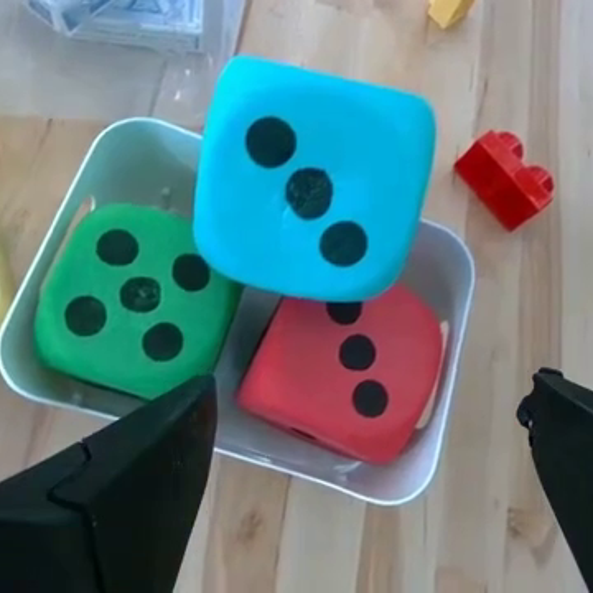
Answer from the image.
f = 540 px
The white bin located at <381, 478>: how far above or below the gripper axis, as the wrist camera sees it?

11.6 centimeters down

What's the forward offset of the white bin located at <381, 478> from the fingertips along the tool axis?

12.0 centimeters

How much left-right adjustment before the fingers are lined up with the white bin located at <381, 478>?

1.9 centimeters to the right

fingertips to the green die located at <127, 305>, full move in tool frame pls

9.4 centimeters to the left, then 2.5 centimeters down, then 11.9 centimeters forward

